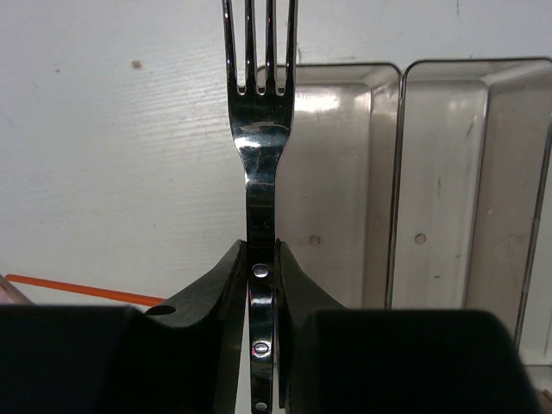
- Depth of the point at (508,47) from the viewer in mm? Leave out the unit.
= 220
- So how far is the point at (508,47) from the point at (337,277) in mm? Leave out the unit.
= 194
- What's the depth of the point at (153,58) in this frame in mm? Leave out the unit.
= 226
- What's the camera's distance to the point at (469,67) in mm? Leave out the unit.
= 223
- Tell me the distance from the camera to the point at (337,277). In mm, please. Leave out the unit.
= 260
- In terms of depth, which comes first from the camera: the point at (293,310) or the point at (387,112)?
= point at (293,310)
